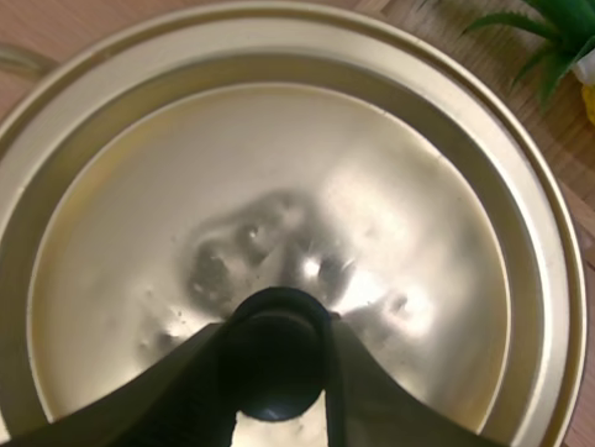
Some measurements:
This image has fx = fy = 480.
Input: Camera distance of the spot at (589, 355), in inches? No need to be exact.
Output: Roughly 8 in.
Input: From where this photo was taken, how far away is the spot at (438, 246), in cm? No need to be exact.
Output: Depth: 15 cm.
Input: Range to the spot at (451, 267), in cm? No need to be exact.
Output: Its depth is about 15 cm.
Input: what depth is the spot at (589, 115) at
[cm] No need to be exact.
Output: Approximately 18 cm.
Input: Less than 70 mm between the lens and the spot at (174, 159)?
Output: no
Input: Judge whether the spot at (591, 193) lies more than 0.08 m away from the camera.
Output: yes
